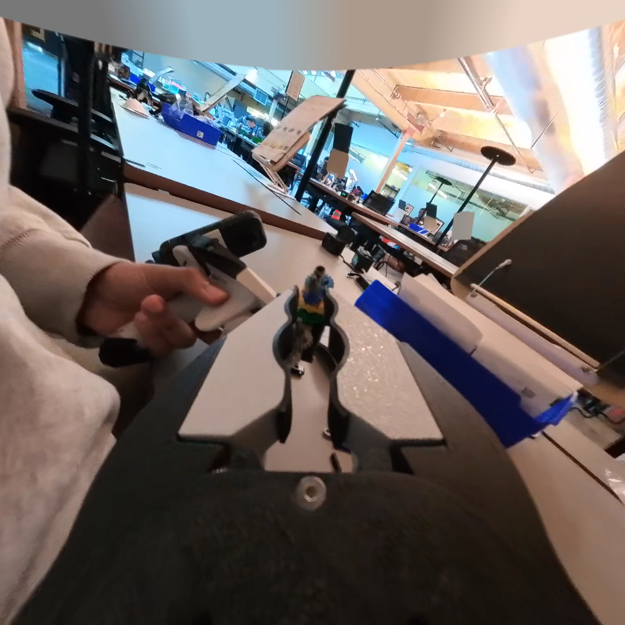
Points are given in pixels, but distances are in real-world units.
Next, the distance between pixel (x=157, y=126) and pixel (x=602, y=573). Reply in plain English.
Straight line: 1970 mm.
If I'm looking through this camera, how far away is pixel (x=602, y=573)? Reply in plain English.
Pixel (x=602, y=573) sits about 266 mm away.
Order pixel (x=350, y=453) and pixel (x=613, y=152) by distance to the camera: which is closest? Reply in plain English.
The nearer one is pixel (x=350, y=453).
